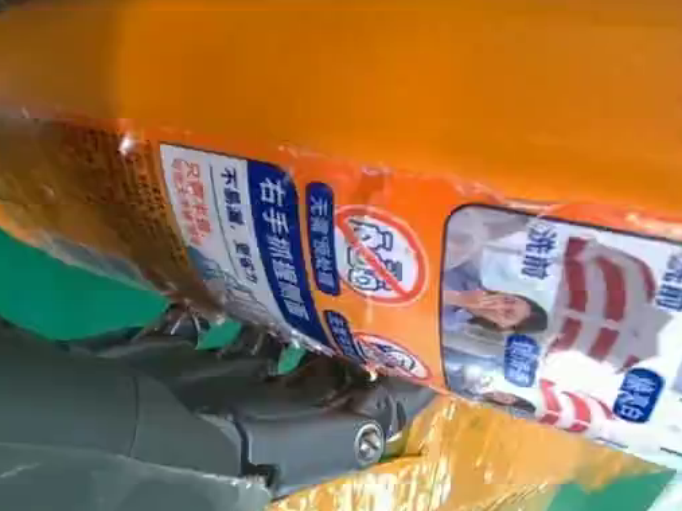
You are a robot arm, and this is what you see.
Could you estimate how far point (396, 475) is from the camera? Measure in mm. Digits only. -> 402
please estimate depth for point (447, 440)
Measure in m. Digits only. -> 0.39
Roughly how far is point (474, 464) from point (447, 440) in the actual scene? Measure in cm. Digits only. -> 5
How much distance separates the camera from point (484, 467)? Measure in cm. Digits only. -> 44
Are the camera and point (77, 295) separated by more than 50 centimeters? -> Nope.
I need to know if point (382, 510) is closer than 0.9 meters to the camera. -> Yep.
